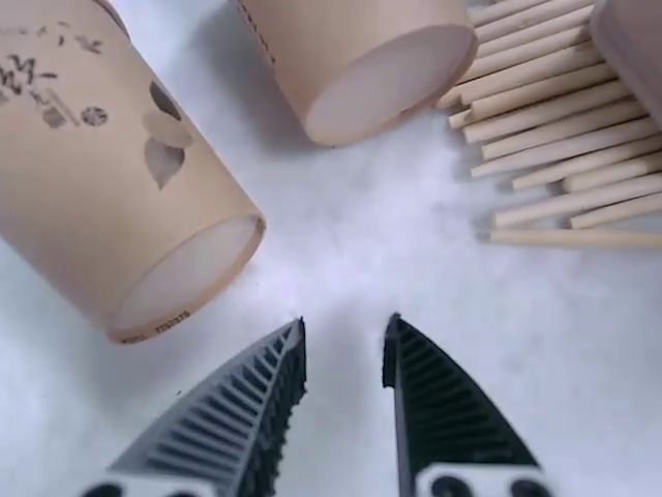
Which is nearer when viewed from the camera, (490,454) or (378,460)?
(490,454)

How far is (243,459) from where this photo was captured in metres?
0.082

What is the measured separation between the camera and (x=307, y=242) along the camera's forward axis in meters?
0.154

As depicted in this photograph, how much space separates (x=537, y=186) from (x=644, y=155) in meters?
0.028

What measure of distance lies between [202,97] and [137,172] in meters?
0.076

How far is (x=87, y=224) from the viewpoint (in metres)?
0.107

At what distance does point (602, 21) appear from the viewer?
133mm

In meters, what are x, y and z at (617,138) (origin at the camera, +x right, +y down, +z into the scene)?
(0.079, -0.031, 0.130)

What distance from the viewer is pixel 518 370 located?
13.2cm

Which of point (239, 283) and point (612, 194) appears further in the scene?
point (239, 283)

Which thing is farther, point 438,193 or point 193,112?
point 193,112

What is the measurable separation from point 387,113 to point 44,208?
94mm

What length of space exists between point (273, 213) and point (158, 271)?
5.5cm

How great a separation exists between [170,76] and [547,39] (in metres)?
0.133

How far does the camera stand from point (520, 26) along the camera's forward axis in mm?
148

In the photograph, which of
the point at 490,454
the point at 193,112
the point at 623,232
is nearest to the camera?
the point at 490,454

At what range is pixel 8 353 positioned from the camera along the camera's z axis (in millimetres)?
168

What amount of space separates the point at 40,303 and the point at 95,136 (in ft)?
0.300

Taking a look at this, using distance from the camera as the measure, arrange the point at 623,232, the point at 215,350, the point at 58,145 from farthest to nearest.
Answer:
the point at 215,350, the point at 623,232, the point at 58,145

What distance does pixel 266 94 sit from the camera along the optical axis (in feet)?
0.555

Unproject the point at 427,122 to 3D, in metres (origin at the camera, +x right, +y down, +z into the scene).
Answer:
(0.031, -0.042, 0.154)

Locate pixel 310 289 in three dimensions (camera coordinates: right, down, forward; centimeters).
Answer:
(-0.7, 1.3, 15.0)

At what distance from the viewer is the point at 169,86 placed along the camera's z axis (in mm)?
179
